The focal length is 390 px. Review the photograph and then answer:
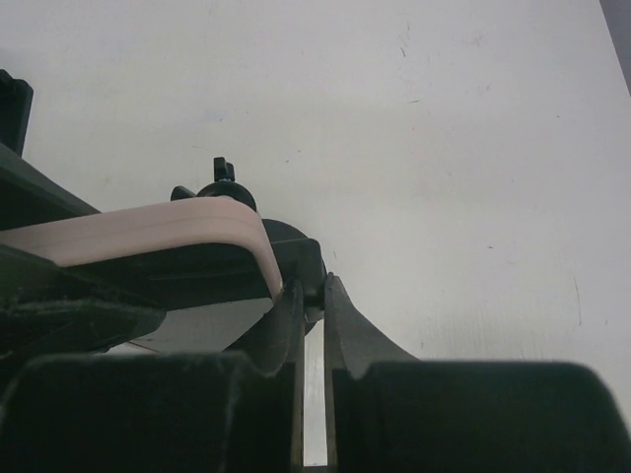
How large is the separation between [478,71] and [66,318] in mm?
481

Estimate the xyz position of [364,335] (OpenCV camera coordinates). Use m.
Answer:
(0.011, 0.022, 0.090)

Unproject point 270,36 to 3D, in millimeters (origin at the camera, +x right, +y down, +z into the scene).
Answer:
(-50, -225, 419)

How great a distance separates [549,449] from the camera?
0.03m

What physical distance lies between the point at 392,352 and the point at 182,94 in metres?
0.38

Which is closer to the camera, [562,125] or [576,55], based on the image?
[562,125]

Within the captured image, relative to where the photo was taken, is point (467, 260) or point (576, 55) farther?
point (576, 55)

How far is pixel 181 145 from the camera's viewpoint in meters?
0.36

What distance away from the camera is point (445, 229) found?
0.37 m

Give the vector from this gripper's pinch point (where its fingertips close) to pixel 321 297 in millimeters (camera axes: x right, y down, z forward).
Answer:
(3, 3, -8)

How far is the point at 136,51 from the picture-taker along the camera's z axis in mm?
386

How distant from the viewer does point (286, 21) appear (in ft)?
1.41

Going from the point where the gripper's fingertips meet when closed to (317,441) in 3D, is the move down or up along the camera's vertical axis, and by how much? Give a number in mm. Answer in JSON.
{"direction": "down", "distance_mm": 137}

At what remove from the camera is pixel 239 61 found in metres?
0.40

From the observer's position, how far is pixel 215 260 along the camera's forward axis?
0.14 metres

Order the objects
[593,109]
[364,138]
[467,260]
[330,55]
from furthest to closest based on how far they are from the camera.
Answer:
1. [593,109]
2. [330,55]
3. [364,138]
4. [467,260]

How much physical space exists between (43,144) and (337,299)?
351mm

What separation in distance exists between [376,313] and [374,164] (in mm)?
149

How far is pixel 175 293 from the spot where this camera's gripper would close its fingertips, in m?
0.06

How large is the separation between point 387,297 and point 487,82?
0.954 ft

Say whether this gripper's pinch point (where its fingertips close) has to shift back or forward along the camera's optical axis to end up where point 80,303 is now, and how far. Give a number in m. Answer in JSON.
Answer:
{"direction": "back", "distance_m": 0.031}

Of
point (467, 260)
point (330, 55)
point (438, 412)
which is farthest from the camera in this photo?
point (330, 55)

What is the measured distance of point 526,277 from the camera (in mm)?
367

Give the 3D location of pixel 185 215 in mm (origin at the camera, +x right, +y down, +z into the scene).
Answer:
(-37, -8, 110)

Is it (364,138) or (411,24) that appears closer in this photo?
(364,138)

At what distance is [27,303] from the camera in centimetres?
10.1

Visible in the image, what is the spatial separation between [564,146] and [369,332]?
0.45m
